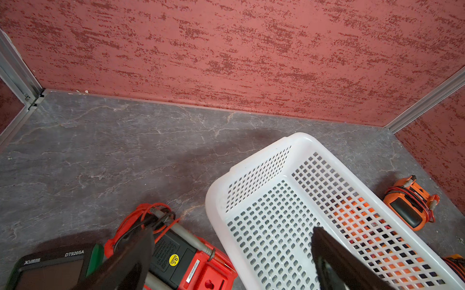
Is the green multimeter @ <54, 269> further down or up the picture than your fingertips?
In the picture, the green multimeter @ <54, 269> appears further down.

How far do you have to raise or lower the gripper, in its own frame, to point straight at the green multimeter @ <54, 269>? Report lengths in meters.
Go 0.129 m down.

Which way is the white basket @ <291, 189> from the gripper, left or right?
Right.

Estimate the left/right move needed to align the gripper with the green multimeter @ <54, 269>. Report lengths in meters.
Maybe 0.215 m left.

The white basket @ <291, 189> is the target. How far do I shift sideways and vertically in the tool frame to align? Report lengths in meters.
It's 0.139 m right and 0.170 m down.

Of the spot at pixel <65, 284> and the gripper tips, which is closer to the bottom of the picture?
The spot at pixel <65, 284> is closer to the bottom edge than the gripper tips.

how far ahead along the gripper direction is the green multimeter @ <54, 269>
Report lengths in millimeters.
Estimated 50 mm.

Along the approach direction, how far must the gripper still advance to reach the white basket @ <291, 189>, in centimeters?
Something like 22.8 cm.

